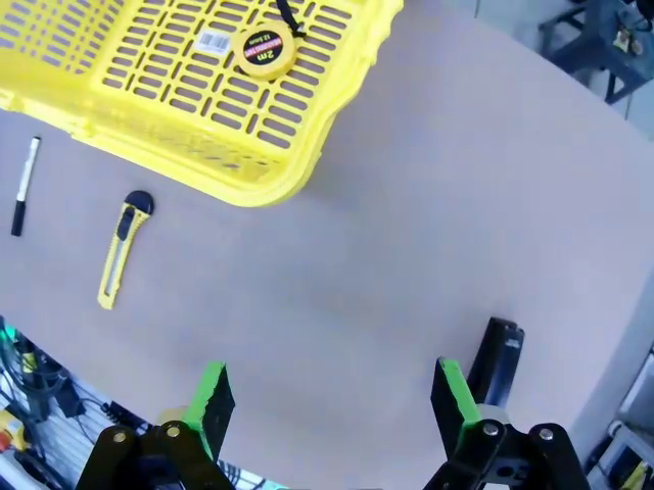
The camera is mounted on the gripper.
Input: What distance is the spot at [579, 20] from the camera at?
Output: 100.6 cm
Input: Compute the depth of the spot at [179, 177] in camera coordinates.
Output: 17.2 cm
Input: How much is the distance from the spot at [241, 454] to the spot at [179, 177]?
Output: 36.8 cm
